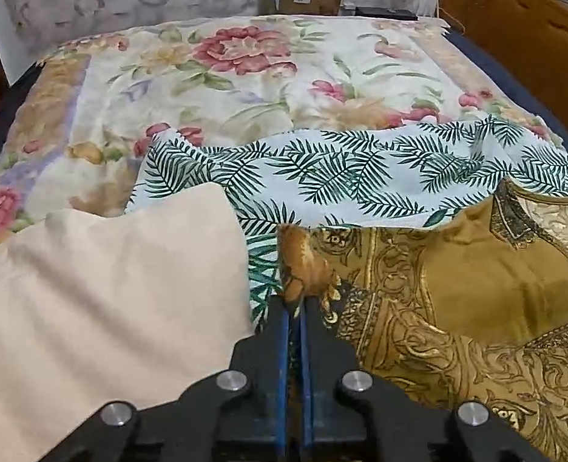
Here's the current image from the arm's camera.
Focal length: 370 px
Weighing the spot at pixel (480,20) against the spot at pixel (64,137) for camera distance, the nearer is the spot at pixel (64,137).
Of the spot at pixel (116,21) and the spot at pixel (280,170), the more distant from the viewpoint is the spot at pixel (116,21).
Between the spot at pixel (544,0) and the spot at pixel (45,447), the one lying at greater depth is the spot at pixel (544,0).
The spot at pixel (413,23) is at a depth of 1164 millimeters.
